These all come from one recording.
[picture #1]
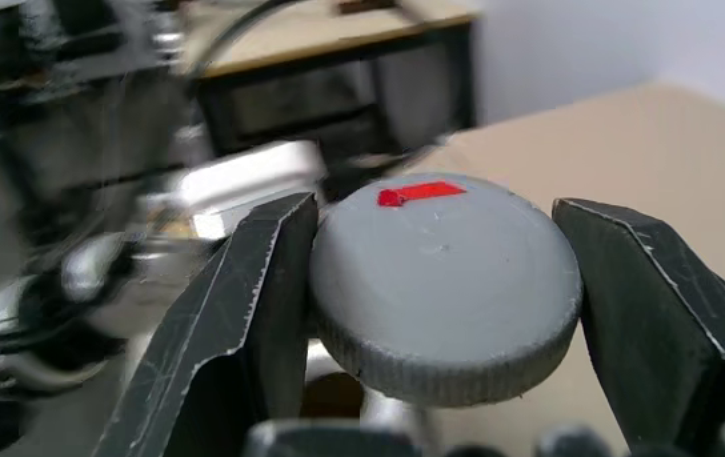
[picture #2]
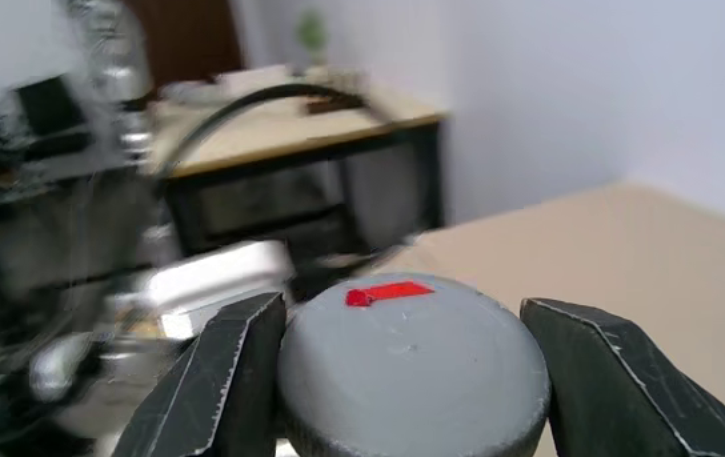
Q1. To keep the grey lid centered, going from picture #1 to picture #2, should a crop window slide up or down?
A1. down

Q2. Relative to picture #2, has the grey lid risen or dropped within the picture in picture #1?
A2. risen

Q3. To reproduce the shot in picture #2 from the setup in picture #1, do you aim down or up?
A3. up

